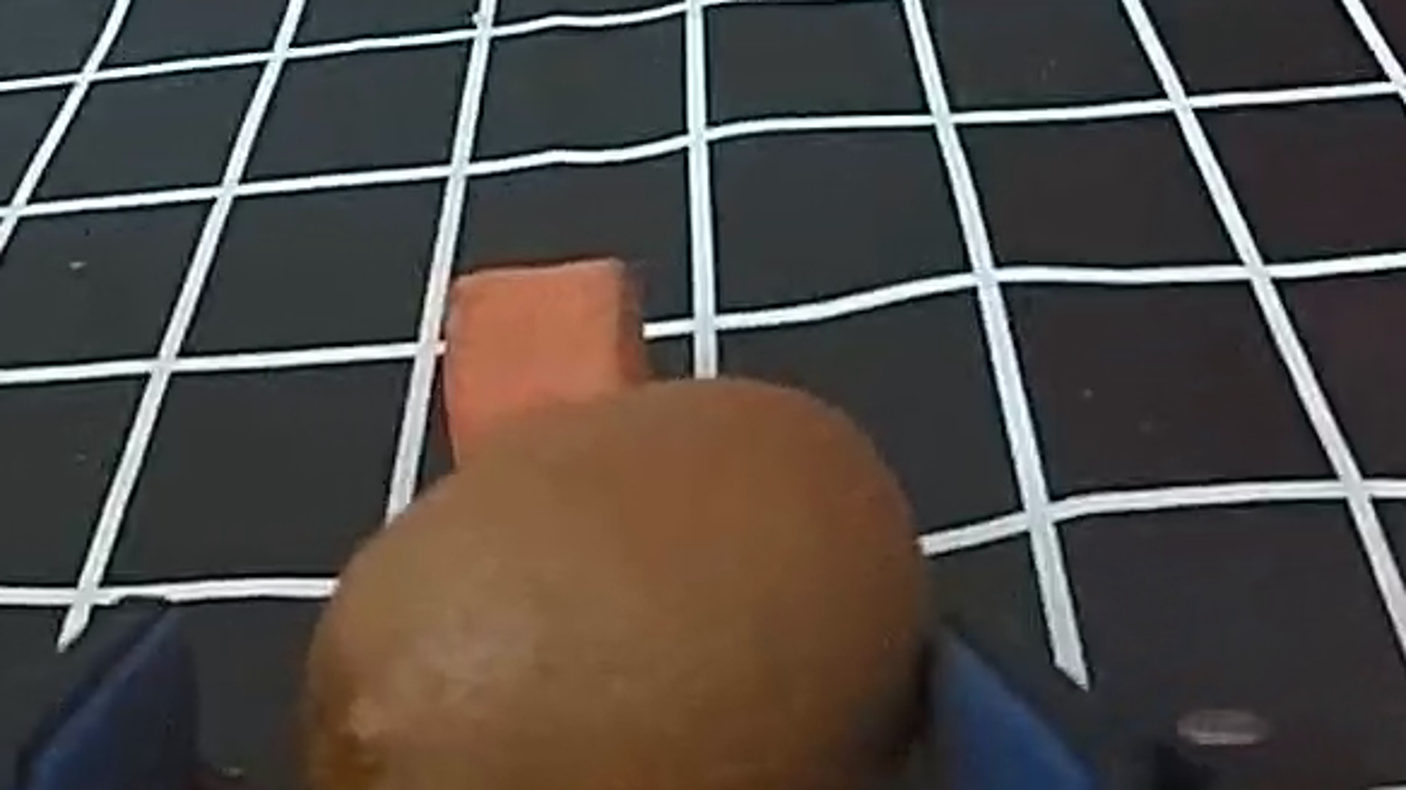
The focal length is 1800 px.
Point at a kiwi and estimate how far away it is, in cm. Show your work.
Position in the image: (636, 646)
Edge pixels: (304, 732), (922, 574)
Apparent size = sqrt((922 - 304)^2 + (732 - 574)^2) = 638 px
Physical size: about 5.3 cm
Depth = focal length * physical size / apparent size = 1800 * 5.3 / 638 = 15.0 cm
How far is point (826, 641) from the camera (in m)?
0.141
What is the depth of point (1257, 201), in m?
0.251
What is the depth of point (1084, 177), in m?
0.263
